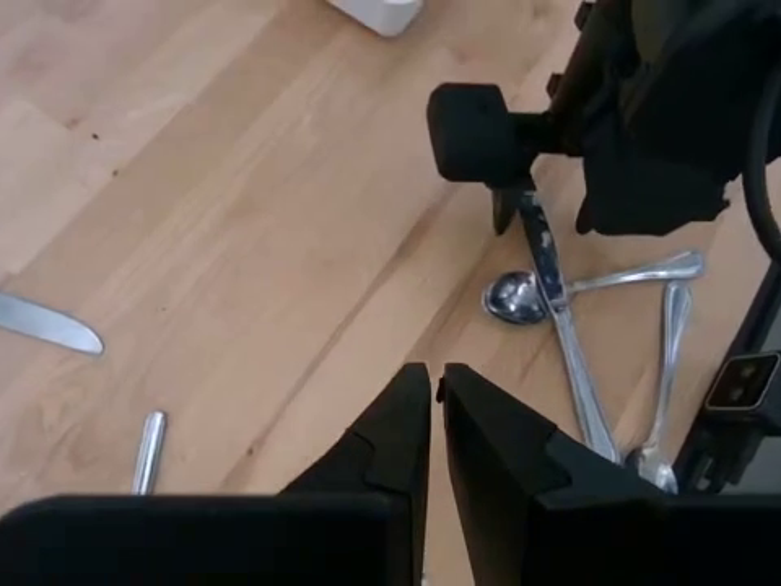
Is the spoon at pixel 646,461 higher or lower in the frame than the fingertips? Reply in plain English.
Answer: In the frame, the spoon at pixel 646,461 appears lower than the fingertips.
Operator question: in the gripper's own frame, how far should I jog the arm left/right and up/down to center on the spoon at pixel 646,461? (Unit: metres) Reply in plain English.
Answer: Aligning the claw with the spoon at pixel 646,461 in gripper coordinates takes 0.159 metres to the right and 0.158 metres down.
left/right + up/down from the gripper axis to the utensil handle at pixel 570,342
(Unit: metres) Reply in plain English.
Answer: It's 0.116 metres to the right and 0.094 metres down.
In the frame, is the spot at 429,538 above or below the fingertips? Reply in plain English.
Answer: In the frame, the spot at 429,538 is below the fingertips.
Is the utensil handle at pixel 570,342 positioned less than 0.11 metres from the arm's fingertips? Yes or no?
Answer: No.
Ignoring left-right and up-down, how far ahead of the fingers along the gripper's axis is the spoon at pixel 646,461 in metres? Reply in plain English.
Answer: Looks like 0.184 metres.
